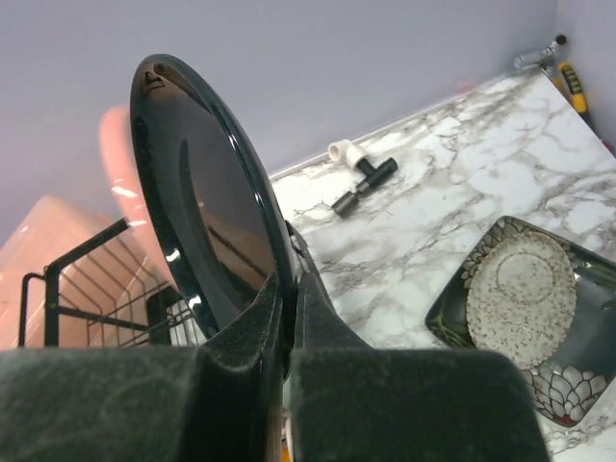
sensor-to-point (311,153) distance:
70.8 cm
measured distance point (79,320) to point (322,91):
48.9 cm
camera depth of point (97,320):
51.2 cm
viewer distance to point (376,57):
56.3 cm
